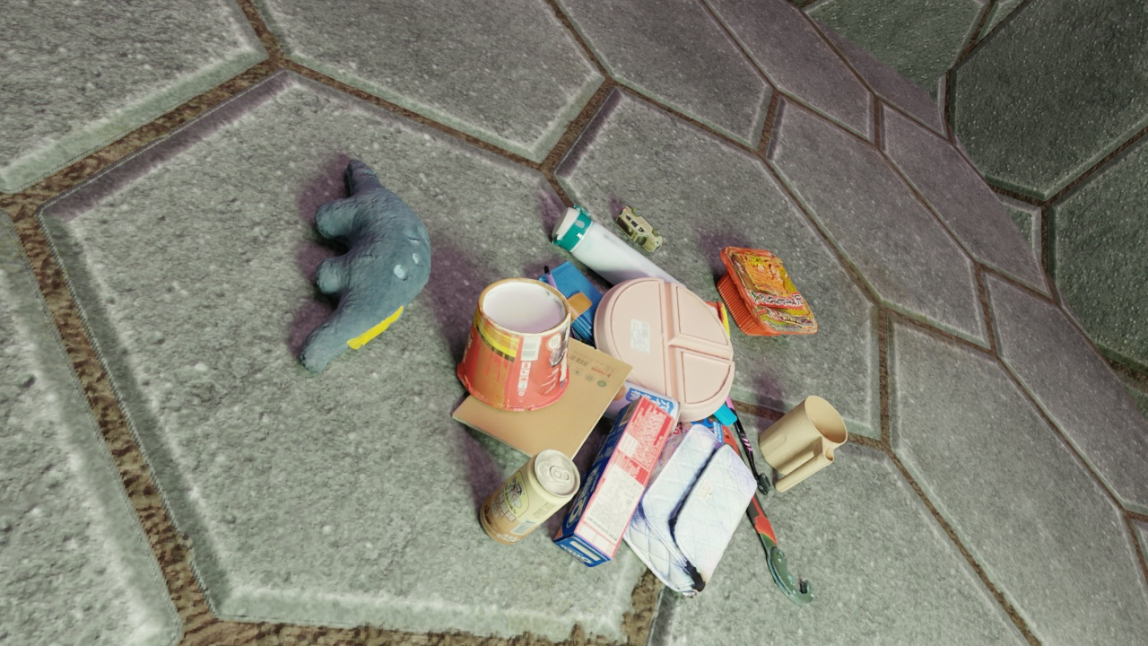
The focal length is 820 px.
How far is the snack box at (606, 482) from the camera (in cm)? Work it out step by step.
Endpoints: (654, 402), (576, 559)
Actual size ~ 20.6 cm
Size in pixels = sqrt((654 - 576)**2 + (559 - 402)**2) = 175 px
Depth = focal length * actual size / size in pixels = 820 * 20.6 / 175 = 96.5 cm
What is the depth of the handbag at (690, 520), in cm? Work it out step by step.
Endpoints: (725, 444), (656, 577)
Actual size ~ 18.6 cm
Size in pixels = sqrt((725 - 656)**2 + (577 - 444)**2) = 150 px
Depth = focal length * actual size / size in pixels = 820 * 18.6 / 150 = 101.7 cm
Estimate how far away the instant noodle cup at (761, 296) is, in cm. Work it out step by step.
Endpoints: (731, 246), (782, 335)
Actual size ~ 18.1 cm
Size in pixels = sqrt((782 - 731)**2 + (335 - 246)**2) = 103 px
Depth = focal length * actual size / size in pixels = 820 * 18.1 / 103 = 144.1 cm
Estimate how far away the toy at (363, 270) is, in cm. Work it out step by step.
Endpoints: (352, 159), (329, 363)
Actual size ~ 24.4 cm
Size in pixels = sqrt((352 - 329)**2 + (363 - 159)**2) = 205 px
Depth = focal length * actual size / size in pixels = 820 * 24.4 / 205 = 97.6 cm
